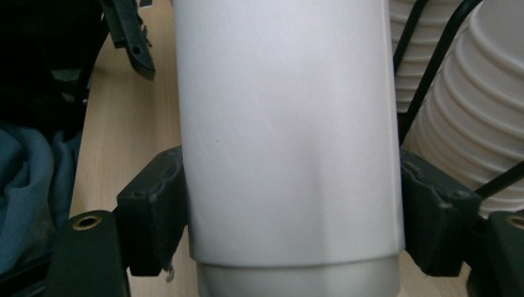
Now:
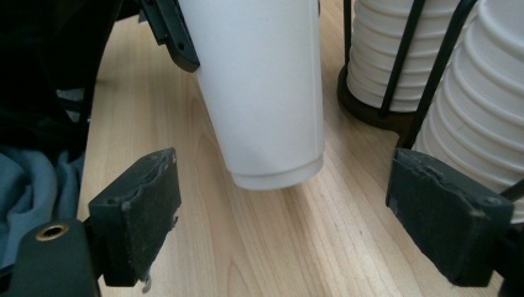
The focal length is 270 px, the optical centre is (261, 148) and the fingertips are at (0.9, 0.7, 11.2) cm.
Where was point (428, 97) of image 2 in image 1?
[418, 100]
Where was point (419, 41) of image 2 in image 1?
[415, 46]
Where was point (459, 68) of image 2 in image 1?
[448, 74]
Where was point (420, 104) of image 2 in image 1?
[411, 106]
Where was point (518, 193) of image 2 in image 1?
[491, 190]
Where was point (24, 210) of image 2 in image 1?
[21, 185]
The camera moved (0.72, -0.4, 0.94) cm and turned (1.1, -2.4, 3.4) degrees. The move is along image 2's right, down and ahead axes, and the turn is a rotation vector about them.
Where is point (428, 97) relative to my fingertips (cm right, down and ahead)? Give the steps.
In image 1: (418, 100)
Lens distortion: small
Without the rotation = (418, 100) rotated by (-1.1, 2.4, -3.4) degrees = (430, 94)
Parallax in y = 94 − 97 = -3 px, too small to triangulate
Estimated depth ≈ 17.1 cm
Right of the camera = (x − centre x) × depth ÷ focal length = (428 − 261) × 17.1 ÷ 270 = 10.6 cm
Down from the camera = (y − centre y) × depth ÷ focal length = (97 − 148) × 17.1 ÷ 270 = -3.2 cm
Offset = (right, down, depth) − fingertips = (10.6, -3.2, 17.1) − (0.9, 0.7, 11.2) = (9.7, -3.9, 5.9) cm
Between the fingers? no
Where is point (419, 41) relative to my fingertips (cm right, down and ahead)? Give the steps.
In image 1: (415, 46)
Lens distortion: small
Without the rotation = (415, 46) rotated by (-1.1, 2.4, -3.4) degrees = (423, 40)
Parallax in x = 423 − 419 = 4 px, too small to triangulate
Estimated depth ≈ 17.4 cm
Right of the camera ≈ 10.3 cm
Down from the camera ≈ -7.0 cm
Offset = (right, down, depth) − fingertips = (10.3, -7.0, 17.4) − (0.9, 0.7, 11.2) = (9.4, -7.7, 6.2) cm
Between the fingers? no
